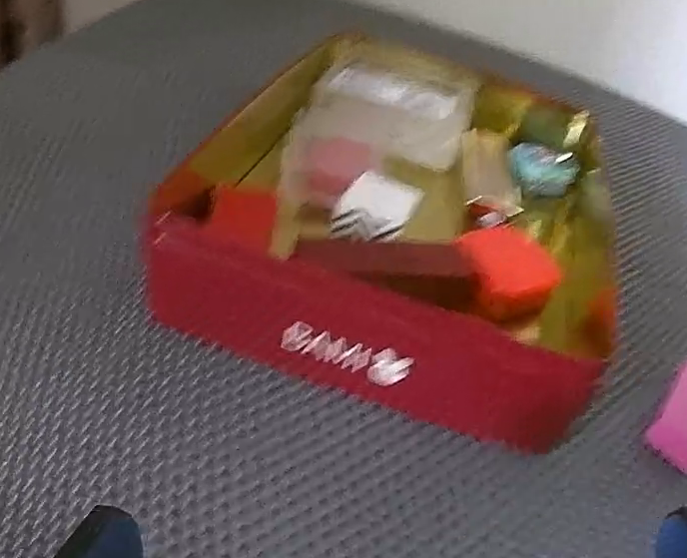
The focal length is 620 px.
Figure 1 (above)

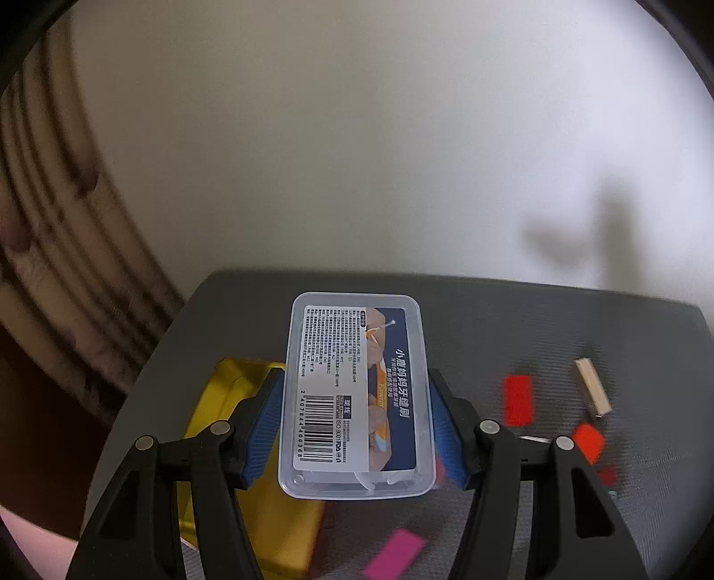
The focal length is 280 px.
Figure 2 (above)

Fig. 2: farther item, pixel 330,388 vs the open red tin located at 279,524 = The open red tin located at 279,524.
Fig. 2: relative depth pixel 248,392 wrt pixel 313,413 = 252 millimeters.
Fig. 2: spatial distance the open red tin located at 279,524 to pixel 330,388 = 277 millimeters.
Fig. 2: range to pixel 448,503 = 220 millimeters.
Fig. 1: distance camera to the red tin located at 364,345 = 210 millimeters.
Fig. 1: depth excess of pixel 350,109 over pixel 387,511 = 148 millimeters.
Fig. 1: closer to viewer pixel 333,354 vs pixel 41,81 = Pixel 333,354.
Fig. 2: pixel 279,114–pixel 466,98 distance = 271 millimeters.
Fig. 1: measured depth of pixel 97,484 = 180 millimeters.
